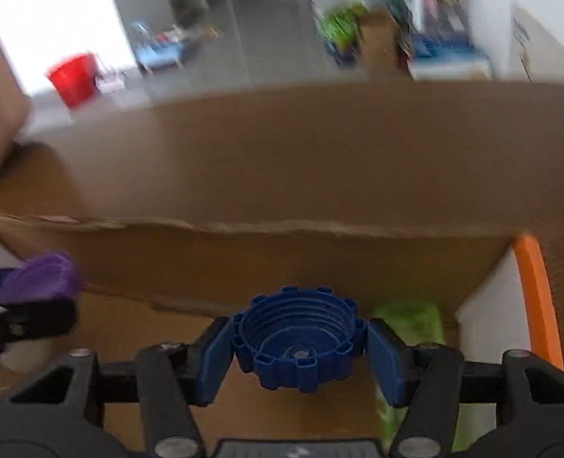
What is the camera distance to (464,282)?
168 millimetres

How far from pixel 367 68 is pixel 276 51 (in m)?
0.737

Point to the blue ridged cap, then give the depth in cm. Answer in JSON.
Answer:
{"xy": [299, 343], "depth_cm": 13.7}

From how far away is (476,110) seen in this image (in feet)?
1.065

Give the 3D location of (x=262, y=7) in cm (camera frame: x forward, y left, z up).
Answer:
(327.6, 19.1, 195.3)

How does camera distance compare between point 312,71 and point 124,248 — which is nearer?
point 124,248

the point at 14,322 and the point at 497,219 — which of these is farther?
the point at 497,219

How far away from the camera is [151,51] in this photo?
256.4 cm

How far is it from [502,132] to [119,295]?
31.4 cm

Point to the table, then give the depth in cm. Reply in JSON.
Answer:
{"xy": [354, 151], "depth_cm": 31.2}

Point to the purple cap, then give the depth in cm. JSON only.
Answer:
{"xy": [44, 276], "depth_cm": 19.1}

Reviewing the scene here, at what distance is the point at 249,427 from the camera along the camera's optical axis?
18.0 centimetres

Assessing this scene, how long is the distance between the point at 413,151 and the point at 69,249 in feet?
0.822

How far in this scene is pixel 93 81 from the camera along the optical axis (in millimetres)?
2524

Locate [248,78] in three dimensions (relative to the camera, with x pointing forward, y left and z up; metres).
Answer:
(2.234, 0.196, 0.852)

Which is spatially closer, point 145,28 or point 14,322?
point 14,322

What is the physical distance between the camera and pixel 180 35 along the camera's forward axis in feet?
8.727

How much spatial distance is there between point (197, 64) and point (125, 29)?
1.850 ft

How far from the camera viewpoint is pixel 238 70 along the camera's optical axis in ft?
7.706

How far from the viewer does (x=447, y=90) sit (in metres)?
0.353
